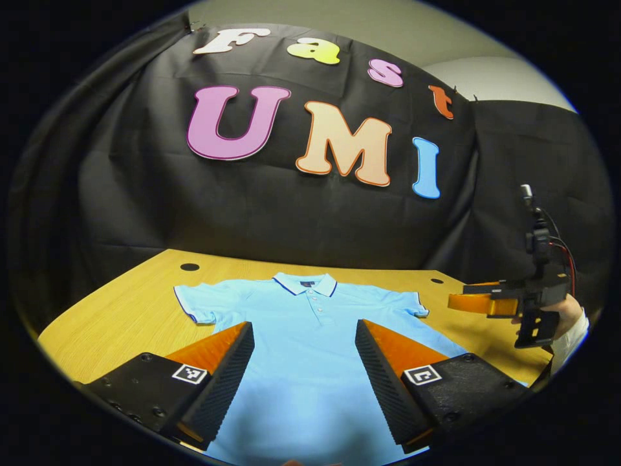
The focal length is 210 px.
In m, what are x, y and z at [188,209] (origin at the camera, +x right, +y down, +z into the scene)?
(-0.379, -0.086, 0.561)

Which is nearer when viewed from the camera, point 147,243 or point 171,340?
point 171,340

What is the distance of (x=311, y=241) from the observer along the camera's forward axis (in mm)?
659

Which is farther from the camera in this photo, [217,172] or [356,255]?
[356,255]

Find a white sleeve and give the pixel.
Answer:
(570, 340)

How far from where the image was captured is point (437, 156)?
672 mm

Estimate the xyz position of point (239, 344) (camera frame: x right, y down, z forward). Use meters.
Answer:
(-0.044, 0.078, 0.105)

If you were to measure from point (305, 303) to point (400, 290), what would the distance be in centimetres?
29.5

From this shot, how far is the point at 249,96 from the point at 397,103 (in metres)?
0.554

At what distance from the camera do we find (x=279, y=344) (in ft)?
0.827

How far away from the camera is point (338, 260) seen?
69.6 centimetres

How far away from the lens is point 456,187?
2.337ft

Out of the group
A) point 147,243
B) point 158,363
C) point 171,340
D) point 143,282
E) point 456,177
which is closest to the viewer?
point 158,363

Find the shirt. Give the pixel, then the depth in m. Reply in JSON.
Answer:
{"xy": [308, 343], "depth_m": 0.260}

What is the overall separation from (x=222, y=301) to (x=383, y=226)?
0.572 m

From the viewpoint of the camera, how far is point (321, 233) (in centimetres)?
66.0

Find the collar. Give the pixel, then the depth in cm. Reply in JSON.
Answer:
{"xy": [305, 283], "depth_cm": 51.2}

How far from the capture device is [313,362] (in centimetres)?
21.8

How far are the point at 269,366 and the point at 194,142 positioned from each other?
0.666m

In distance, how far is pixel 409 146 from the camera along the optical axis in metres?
0.649
